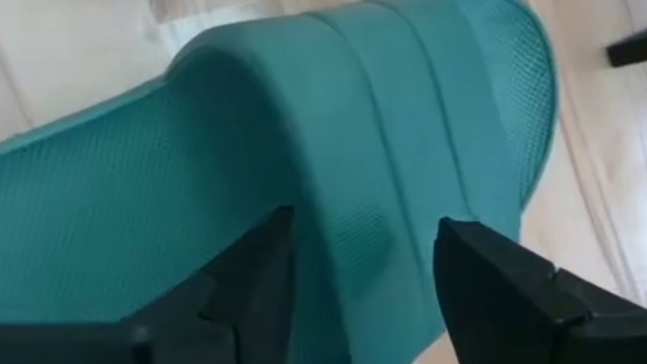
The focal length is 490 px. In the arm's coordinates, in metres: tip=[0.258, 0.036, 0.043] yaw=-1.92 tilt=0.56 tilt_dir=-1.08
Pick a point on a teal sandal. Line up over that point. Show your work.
Teal sandal: at (333, 153)
Spot straight below the gripper: (366, 221)
Offset right in the image: about -0.011 m
Offset up in the image: about 0.014 m
Image right, in the arm's axes = (cos(yaw), sin(yaw)) = (cos(-1.92), sin(-1.92)) = (-0.342, -0.940)
Image up, in the arm's axes = (-sin(yaw), cos(yaw)) = (0.940, -0.342)
Move = offset right * image right + offset up * image up = -0.011 * (-0.342, -0.940) + 0.014 * (0.940, -0.342) = (0.017, 0.006) m
New position = tip + move = (0.258, 0.036) + (0.017, 0.006) = (0.275, 0.042) m
Length of the move = sqrt(0.017^2 + 0.006^2) = 0.018 m
Already lined up (within 0.02 m)? 0.018 < 0.02, so yes
